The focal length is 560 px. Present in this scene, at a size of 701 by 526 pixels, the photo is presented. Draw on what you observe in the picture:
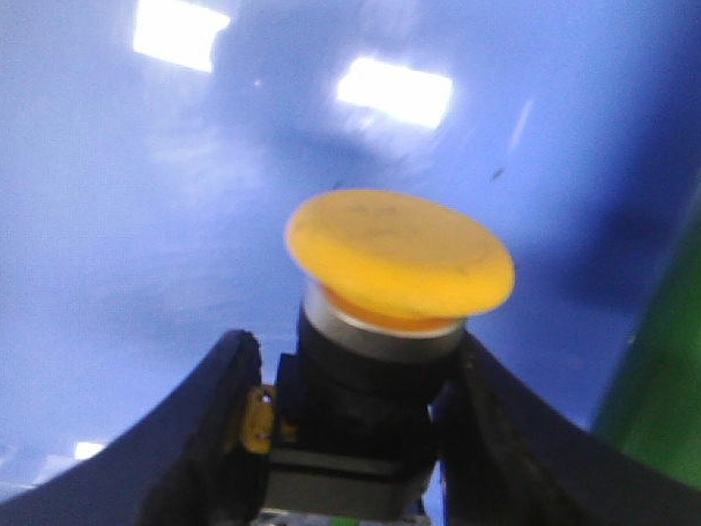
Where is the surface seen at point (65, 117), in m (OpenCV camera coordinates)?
(-0.078, -0.040, 0.154)

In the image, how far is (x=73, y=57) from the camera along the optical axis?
14.9 cm

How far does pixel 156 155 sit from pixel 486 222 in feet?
0.330

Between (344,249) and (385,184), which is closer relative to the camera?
(344,249)

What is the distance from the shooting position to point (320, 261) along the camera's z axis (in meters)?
0.101

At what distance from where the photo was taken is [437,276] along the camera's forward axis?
0.098m

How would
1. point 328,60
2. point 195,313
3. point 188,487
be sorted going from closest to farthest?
point 188,487, point 328,60, point 195,313

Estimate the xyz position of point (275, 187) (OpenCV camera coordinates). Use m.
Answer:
(-0.022, -0.022, 0.167)

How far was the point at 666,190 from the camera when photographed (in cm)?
17.7

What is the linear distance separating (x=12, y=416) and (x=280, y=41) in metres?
0.148

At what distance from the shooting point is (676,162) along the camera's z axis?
0.173 m

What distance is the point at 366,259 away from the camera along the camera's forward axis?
9.9cm

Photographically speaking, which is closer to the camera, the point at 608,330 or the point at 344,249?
the point at 344,249

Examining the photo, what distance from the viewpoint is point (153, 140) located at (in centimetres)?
15.9

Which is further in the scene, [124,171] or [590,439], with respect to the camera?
[124,171]

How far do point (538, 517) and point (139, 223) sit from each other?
135mm

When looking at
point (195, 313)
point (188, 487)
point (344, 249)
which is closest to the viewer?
point (188, 487)

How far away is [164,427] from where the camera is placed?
0.084 metres

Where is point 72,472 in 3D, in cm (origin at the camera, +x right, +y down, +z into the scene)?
(-3.5, 2.6, 7.3)

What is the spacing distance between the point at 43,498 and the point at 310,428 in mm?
49

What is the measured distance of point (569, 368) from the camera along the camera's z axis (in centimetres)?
19.9

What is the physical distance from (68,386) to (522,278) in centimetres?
15.1

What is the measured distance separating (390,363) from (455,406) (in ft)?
0.061
